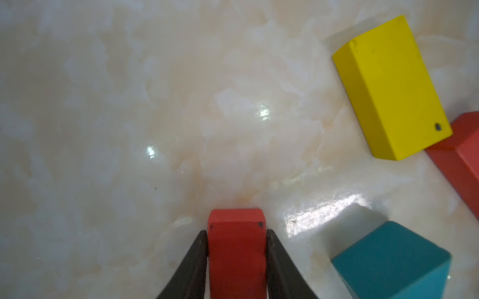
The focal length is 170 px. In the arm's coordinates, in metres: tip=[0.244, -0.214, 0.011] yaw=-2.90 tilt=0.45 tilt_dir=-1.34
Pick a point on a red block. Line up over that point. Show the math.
Red block: pixel (237, 264)
Spot straight below the gripper: (237, 240)
Gap right in the image ≈ 0.000 m
Gap up in the image ≈ -0.002 m
Image right, in the arm's axes = (cos(yaw), sin(yaw)) = (cos(-2.90), sin(-2.90)) = (-0.971, -0.239)
Image up, in the arm's axes = (-sin(yaw), cos(yaw)) = (0.239, -0.971)
Move = gap right · image right + gap up · image up = 0.000 · (-0.971, -0.239) + (-0.002) · (0.239, -0.971) = (0.000, 0.002) m
Goal = tip + move = (0.244, -0.214) + (0.000, 0.002) = (0.244, -0.212) m
Length of the move = √(0.000² + 0.002²) = 0.002 m
Lined up before moving (within 0.02 m)? 0.002 < 0.02, so yes
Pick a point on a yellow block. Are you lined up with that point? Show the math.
Yellow block: pixel (391, 87)
Spot straight below the gripper: (237, 240)
Gap right in the image ≈ 0.070 m
Gap up in the image ≈ 0.075 m
Image right, in the arm's axes = (cos(yaw), sin(yaw)) = (cos(-2.90), sin(-2.90)) = (-0.971, -0.239)
Image up, in the arm's axes = (-sin(yaw), cos(yaw)) = (0.239, -0.971)
Move = gap right · image right + gap up · image up = 0.070 · (-0.971, -0.239) + 0.075 · (0.239, -0.971) = (-0.050, -0.090) m
Goal = tip + move = (0.244, -0.214) + (-0.050, -0.090) = (0.194, -0.304) m
Length of the move = √((-0.050)² + (-0.090)²) = 0.103 m
Lined up (within 0.02 m)? 0.103 ≥ 0.02, so no
